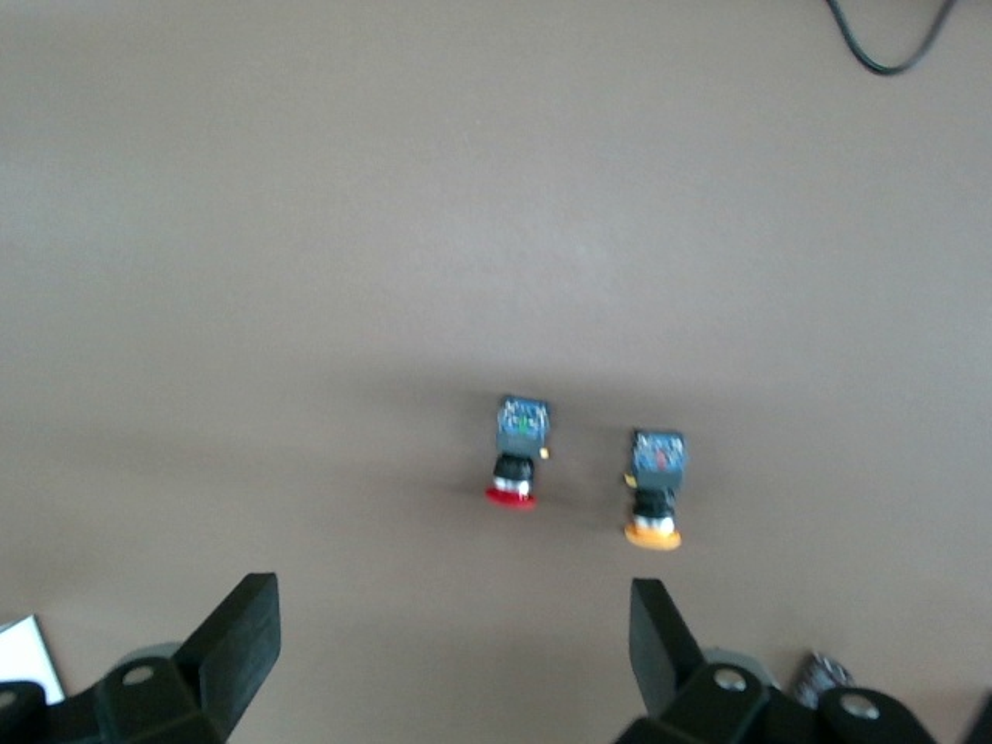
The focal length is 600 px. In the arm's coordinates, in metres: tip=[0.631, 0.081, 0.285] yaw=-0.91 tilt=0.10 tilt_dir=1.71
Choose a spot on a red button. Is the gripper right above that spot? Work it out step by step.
Red button: at (516, 451)
Going straight down, the gripper lands at: (513, 434)
Error right in the picture ≈ 0.002 m
Error up in the picture ≈ -0.012 m
Picture right, in the arm's axes = (cos(yaw), sin(yaw)) = (cos(-0.91), sin(-0.91)) = (0.614, -0.790)
Picture up, in the arm's axes = (-sin(yaw), cos(yaw)) = (0.790, 0.614)
Move = error right × picture right + error up × picture up = 0.002 × (0.614, -0.790) + (-0.012) × (0.790, 0.614) = (-0.008, -0.009) m
New position = tip + move = (0.631, 0.081) + (-0.008, -0.009) = (0.623, 0.072) m
Length of the move = √((-0.008)² + (-0.009)²) = 0.012 m
Lined up (within 0.02 m)? 0.012 < 0.02, so yes
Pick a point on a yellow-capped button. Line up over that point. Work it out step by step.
Yellow-capped button: at (657, 487)
Going straight down, the gripper lands at: (513, 434)
Error right in the picture ≈ 0.100 m
Error up in the picture ≈ -0.037 m
Picture right, in the arm's axes = (cos(yaw), sin(yaw)) = (cos(-0.91), sin(-0.91)) = (0.614, -0.790)
Picture up, in the arm's axes = (-sin(yaw), cos(yaw)) = (0.790, 0.614)
Move = error right × picture right + error up × picture up = 0.100 × (0.614, -0.790) + (-0.037) × (0.790, 0.614) = (0.032, -0.102) m
New position = tip + move = (0.631, 0.081) + (0.032, -0.102) = (0.663, -0.021) m
Length of the move = √(0.032² + (-0.102)²) = 0.107 m
Lined up to begin with (within 0.02 m)? 0.107 ≥ 0.02, so no
